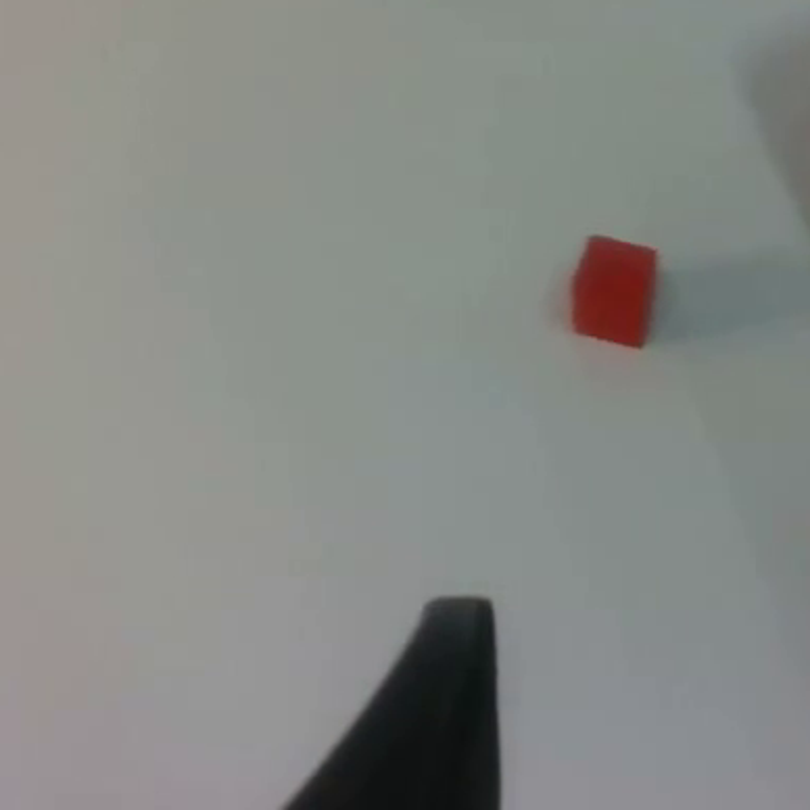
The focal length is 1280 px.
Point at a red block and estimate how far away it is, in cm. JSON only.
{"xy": [616, 272], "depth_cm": 48.5}
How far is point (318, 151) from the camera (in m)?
0.576
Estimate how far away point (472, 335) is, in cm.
50.8
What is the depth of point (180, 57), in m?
0.619
